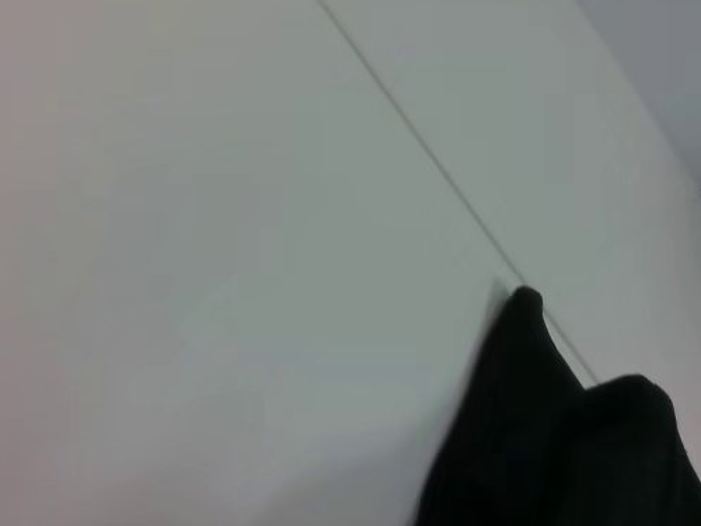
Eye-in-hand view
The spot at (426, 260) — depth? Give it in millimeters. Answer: 313 millimeters.
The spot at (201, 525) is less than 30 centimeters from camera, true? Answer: Yes.
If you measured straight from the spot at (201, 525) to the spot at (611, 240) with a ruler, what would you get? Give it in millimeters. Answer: 413 millimeters.
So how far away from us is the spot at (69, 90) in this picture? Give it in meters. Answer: 0.20 meters.
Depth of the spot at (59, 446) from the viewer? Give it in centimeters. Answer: 15 centimeters.
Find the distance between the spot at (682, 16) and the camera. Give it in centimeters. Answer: 83 centimeters.
